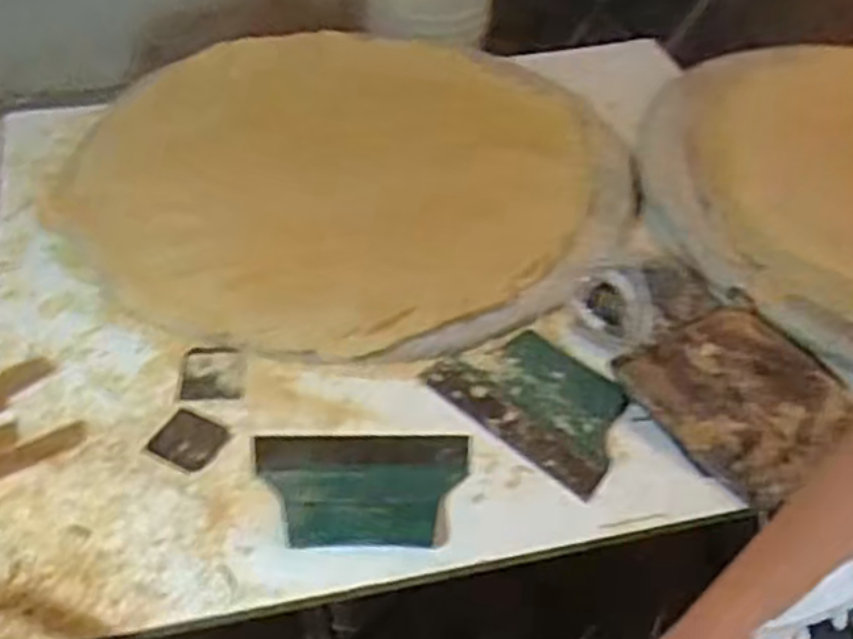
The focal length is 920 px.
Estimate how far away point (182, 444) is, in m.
0.842
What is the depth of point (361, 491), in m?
0.800
